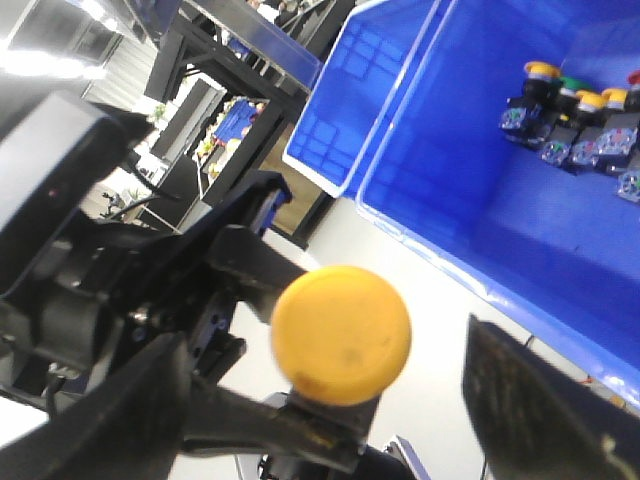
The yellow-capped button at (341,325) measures 37 millimeters across.
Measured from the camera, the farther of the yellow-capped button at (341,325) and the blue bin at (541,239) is the blue bin.
